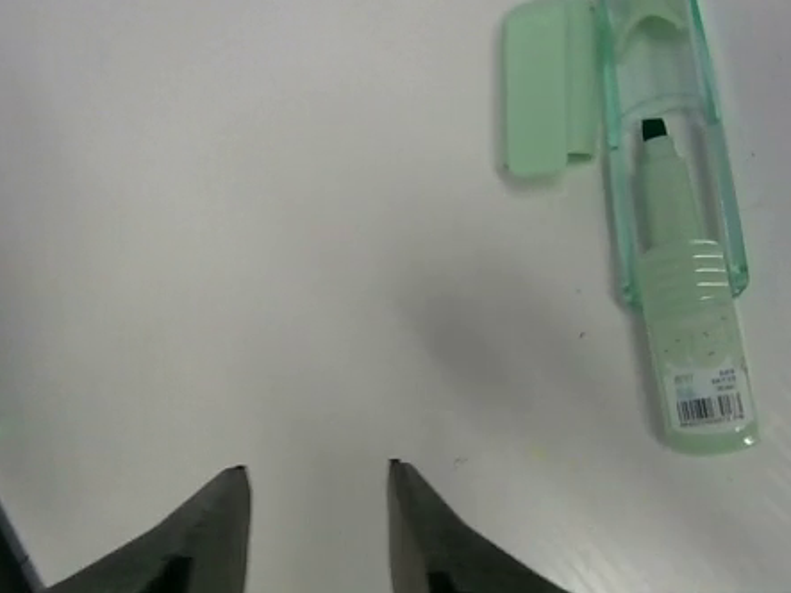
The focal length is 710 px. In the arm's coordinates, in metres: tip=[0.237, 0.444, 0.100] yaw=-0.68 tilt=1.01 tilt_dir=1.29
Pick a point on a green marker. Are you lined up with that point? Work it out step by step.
Green marker: at (682, 267)
Going straight down, the gripper lands at: (442, 458)
Error right in the picture ≈ 0.065 m
Error up in the picture ≈ 0.046 m
Picture right, in the arm's axes = (cos(yaw), sin(yaw)) = (cos(-0.68), sin(-0.68)) = (0.778, -0.629)
Picture up, in the arm's axes = (-sin(yaw), cos(yaw)) = (0.629, 0.778)
Move = error right × picture right + error up × picture up = 0.065 × (0.778, -0.629) + 0.046 × (0.629, 0.778) = (0.080, -0.005) m
New position = tip + move = (0.237, 0.444) + (0.080, -0.005) = (0.317, 0.439) m
Length of the move = √(0.080² + (-0.005)²) = 0.080 m
Lined up (within 0.02 m)? 0.080 ≥ 0.02, so no
